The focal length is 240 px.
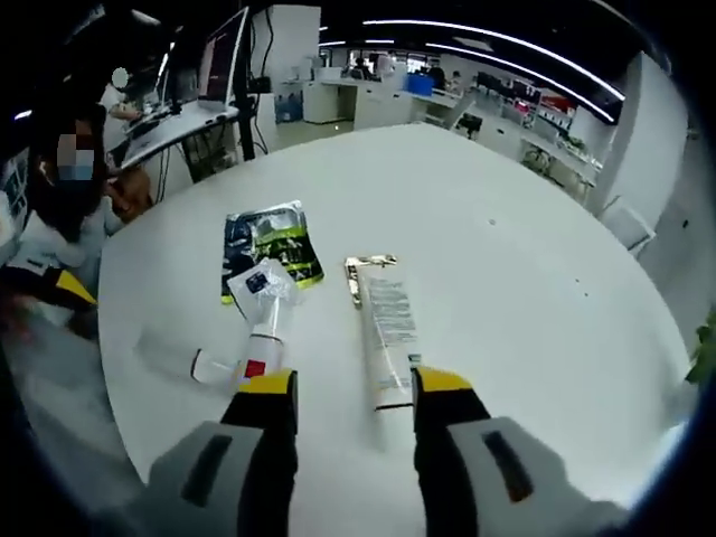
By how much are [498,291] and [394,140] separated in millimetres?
539

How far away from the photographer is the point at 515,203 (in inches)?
16.79

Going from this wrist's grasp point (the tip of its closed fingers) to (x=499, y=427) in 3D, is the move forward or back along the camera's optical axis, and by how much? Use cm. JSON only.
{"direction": "back", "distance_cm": 7.7}

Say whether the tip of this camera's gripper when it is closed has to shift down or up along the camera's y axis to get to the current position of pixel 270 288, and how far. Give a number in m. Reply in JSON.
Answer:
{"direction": "up", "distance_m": 0.033}

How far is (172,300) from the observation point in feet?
0.696

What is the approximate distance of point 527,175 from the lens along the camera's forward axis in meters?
0.604

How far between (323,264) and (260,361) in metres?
0.137

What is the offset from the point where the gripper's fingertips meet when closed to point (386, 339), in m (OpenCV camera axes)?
(0.016, 0.011, 0.078)

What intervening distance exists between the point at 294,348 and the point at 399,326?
99 millimetres

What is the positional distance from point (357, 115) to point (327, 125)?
74.3cm

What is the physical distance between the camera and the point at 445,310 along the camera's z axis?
234 millimetres

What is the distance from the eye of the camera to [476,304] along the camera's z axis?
24.0cm

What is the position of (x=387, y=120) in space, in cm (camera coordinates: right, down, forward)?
(35.1, -164.4, 225.4)

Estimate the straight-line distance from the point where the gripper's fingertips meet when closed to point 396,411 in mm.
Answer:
75

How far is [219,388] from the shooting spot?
6.31 inches

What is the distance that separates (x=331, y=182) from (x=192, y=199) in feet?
0.885

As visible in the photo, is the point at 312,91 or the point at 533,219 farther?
the point at 312,91

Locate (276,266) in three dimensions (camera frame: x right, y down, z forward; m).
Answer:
(-0.088, 0.000, 0.252)

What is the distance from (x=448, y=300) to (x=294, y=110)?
4.023 m

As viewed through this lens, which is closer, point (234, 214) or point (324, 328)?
point (324, 328)

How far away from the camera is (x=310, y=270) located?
10.05 inches

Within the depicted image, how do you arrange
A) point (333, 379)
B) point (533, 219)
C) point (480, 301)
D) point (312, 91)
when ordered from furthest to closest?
1. point (312, 91)
2. point (533, 219)
3. point (480, 301)
4. point (333, 379)

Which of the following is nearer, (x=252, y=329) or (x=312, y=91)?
(x=252, y=329)

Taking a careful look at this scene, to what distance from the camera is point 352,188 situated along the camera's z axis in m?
0.388

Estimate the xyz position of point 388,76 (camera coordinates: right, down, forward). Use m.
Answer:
(0.375, -2.200, 2.041)

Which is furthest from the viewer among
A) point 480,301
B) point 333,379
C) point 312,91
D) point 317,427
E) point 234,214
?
point 312,91

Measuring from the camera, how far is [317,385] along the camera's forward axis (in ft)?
0.576
